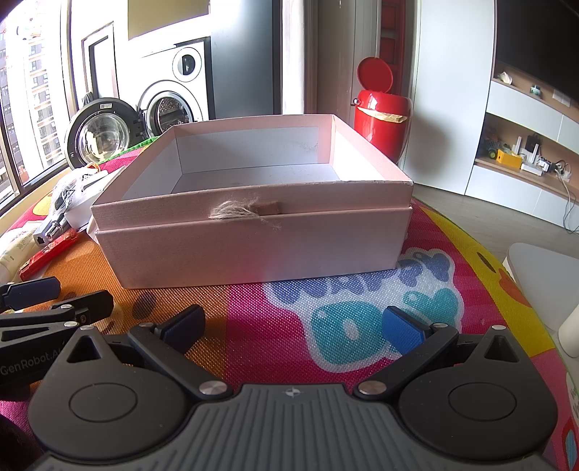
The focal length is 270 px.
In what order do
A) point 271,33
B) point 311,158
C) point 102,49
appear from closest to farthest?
point 311,158 < point 271,33 < point 102,49

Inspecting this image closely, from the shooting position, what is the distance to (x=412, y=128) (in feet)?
4.39

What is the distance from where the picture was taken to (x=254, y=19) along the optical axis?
2.760ft

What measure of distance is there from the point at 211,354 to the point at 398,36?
68.03 inches

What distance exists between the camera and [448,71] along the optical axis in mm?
1046

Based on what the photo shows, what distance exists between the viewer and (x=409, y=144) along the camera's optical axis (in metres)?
1.40

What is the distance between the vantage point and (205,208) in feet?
0.43

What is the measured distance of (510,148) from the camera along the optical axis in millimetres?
1318

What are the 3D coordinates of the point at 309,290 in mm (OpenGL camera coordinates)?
(11, -29, -165)

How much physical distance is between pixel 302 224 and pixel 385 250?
5.8 cm

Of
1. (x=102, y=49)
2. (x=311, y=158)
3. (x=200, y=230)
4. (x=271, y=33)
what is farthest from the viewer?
(x=102, y=49)

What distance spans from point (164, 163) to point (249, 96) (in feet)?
3.40

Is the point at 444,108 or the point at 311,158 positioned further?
the point at 444,108

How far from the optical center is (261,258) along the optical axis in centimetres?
15.2

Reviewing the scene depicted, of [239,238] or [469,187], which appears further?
[469,187]

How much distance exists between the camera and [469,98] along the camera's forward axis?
108.6 cm

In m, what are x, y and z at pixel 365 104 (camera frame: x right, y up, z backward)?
(0.310, 0.588, -1.009)

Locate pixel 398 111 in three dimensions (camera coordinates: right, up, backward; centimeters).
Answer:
(43.6, 53.9, -95.6)

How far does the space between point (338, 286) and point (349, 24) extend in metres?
1.33

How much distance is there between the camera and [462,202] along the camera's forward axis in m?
1.38

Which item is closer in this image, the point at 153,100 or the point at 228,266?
the point at 228,266

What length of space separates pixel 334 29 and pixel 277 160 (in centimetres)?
115.3

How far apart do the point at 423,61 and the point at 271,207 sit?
4.969 feet
